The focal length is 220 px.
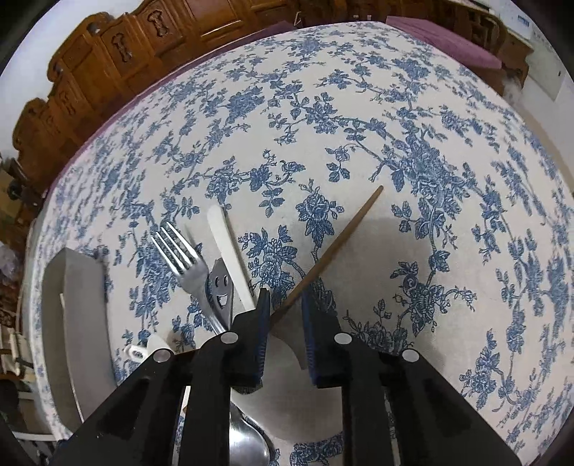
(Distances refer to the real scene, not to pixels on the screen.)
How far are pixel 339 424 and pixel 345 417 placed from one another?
0.240ft

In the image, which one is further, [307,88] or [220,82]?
[220,82]

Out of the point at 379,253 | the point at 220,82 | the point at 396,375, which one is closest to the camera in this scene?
the point at 396,375

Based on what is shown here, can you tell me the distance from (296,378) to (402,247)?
102 mm

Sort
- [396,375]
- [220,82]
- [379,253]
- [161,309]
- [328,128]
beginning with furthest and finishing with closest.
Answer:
[220,82] > [328,128] > [161,309] > [379,253] > [396,375]

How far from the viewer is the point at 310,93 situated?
0.199 metres

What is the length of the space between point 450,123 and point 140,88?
1240 millimetres

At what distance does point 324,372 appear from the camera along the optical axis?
6.6cm

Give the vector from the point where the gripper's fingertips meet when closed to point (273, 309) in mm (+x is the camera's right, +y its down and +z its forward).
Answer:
(-8, 5, 3)

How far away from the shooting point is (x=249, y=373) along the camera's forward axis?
2.51 inches

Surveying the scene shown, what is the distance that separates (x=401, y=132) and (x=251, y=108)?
6.24 inches

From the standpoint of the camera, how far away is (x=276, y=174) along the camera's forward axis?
0.167 metres

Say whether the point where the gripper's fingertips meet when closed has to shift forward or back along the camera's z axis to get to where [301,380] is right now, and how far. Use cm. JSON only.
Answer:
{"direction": "back", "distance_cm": 2.1}

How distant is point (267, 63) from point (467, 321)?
1.268 feet

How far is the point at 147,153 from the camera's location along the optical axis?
9.43 inches

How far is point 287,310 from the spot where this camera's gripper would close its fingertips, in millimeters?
5

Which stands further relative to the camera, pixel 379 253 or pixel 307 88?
pixel 307 88

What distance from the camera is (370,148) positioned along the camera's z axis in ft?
0.513

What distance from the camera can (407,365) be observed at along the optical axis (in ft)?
0.197

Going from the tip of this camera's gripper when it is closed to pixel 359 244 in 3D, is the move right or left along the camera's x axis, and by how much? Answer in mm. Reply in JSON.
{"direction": "right", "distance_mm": 45}

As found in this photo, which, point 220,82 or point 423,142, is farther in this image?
point 220,82

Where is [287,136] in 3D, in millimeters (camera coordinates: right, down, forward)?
(2, -93, 180)

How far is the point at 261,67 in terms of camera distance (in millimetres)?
252

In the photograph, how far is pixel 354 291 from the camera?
12.4 cm

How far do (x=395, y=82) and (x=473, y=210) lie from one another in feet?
0.569

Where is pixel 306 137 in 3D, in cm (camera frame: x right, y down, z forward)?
(1.8, -9.0, 17.5)

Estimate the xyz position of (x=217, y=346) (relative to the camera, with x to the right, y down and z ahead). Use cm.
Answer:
(-2.5, 3.8, 7.1)
